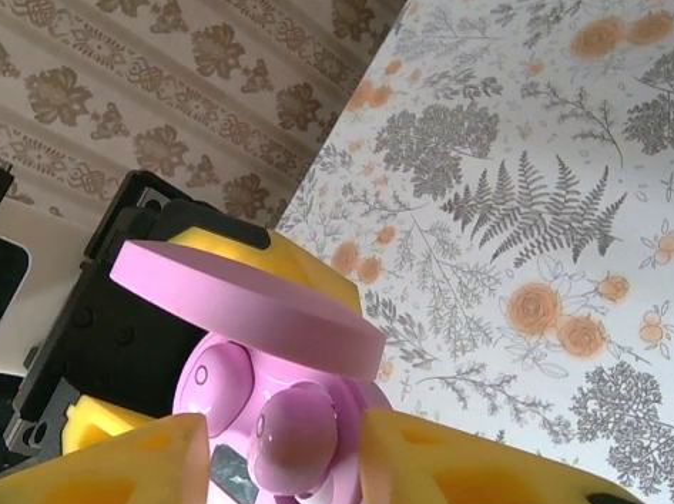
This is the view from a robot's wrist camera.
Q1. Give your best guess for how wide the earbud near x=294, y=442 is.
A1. 14 mm

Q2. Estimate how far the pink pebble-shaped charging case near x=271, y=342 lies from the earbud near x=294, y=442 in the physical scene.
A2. 27 mm

